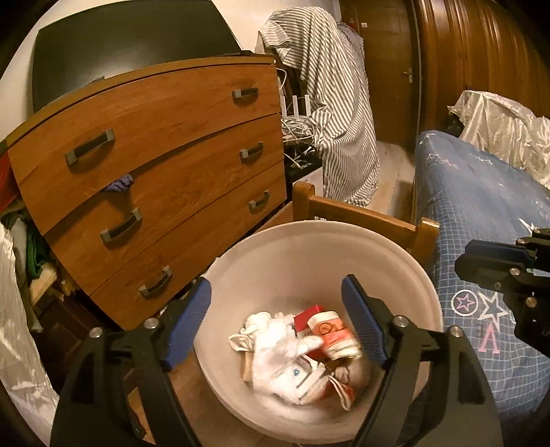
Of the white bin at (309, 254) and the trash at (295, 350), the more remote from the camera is the white bin.
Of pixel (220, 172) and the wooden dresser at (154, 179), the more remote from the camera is pixel (220, 172).
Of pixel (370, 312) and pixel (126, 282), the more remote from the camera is pixel (126, 282).
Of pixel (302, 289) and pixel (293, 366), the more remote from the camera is pixel (302, 289).
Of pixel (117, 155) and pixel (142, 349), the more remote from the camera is pixel (117, 155).
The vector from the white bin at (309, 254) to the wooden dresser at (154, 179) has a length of 363 millimetres.
